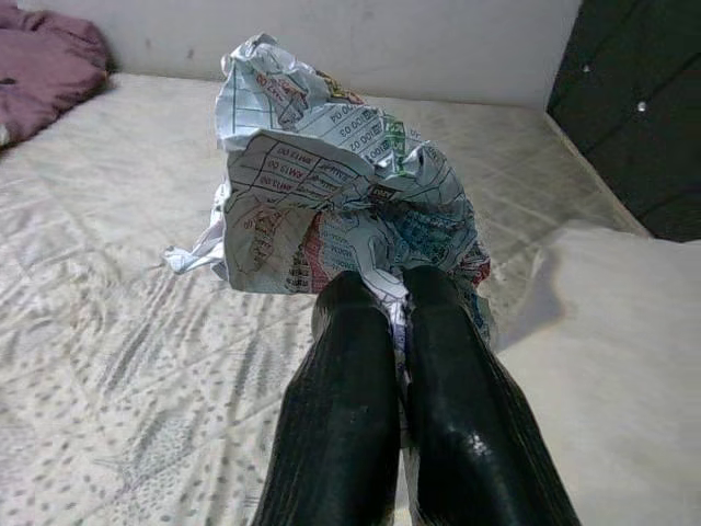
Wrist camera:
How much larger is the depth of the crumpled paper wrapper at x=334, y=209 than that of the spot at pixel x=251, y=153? About 23 millimetres further away.
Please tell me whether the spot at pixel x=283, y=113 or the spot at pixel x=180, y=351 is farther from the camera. The spot at pixel x=180, y=351 is deeper.
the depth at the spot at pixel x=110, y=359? Depth: 514 millimetres.
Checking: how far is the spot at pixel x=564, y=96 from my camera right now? The camera is 1116 millimetres from the spot at pixel x=564, y=96.
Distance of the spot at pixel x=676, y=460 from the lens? It's about 294 millimetres away.
